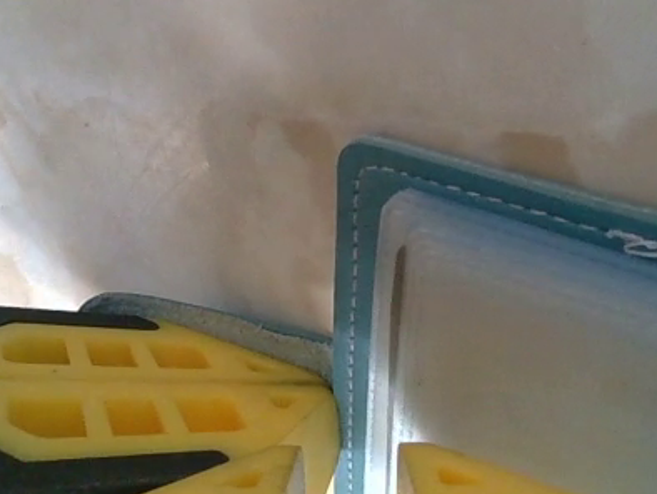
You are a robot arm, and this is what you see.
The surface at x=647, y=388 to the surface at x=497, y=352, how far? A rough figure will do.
2 cm.
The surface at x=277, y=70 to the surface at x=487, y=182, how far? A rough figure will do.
4 cm.
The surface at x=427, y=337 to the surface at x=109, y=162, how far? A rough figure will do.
8 cm.
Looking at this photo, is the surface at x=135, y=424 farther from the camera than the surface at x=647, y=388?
Yes.
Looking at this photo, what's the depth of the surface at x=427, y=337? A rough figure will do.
9 cm.
